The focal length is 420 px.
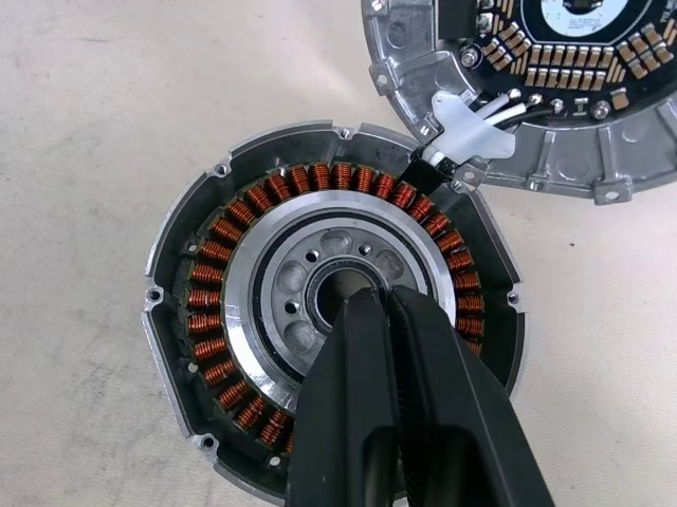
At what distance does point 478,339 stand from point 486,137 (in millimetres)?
52

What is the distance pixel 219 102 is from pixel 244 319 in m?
0.077

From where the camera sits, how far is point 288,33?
0.147 m

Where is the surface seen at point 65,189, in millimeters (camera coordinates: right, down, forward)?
(-77, -18, 117)

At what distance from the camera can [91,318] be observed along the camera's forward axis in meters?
0.111

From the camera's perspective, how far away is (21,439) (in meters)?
0.101

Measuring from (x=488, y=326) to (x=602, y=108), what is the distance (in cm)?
5.8

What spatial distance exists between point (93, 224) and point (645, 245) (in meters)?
0.190

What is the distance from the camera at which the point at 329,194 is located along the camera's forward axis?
0.356 feet

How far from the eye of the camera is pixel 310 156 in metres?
0.112

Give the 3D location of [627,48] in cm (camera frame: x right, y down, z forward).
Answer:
(6.0, -4.2, 8.4)

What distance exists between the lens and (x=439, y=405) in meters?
0.060

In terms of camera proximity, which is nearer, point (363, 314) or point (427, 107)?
point (363, 314)

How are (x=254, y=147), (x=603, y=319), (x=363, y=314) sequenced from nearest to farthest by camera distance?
1. (x=363, y=314)
2. (x=254, y=147)
3. (x=603, y=319)

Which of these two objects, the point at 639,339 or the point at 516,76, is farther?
the point at 639,339

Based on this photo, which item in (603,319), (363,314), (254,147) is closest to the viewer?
(363,314)

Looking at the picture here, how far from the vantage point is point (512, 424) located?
61mm

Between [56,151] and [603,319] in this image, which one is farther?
[603,319]

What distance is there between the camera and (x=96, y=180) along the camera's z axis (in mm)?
120

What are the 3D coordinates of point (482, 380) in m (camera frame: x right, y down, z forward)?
(0.024, 0.020, 0.066)

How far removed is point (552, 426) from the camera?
12.9 cm

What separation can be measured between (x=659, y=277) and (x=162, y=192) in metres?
0.176
